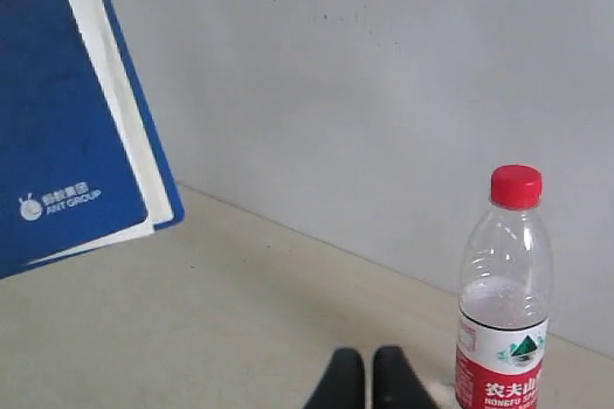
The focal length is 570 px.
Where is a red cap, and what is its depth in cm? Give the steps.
Position in the image: (516, 184)
Edges: (491, 187), (542, 187)
Size in pixels = 542 - 491 = 51 px
Actual size ≈ 3.2 cm
Depth = focal length · actual size / size in pixels = 570 · 3.2 / 51 = 35.8 cm
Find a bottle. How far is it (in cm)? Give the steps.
Position in the image: (508, 268)
Edges: (460, 303), (548, 309)
Size in pixels = √((548 - 460)² + (309 - 303)²) = 88 px
Actual size ≈ 6.2 cm
Depth = focal length · actual size / size in pixels = 570 · 6.2 / 88 = 40.2 cm
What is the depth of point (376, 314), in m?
0.626
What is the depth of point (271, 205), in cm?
80.5
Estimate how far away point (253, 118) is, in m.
0.753
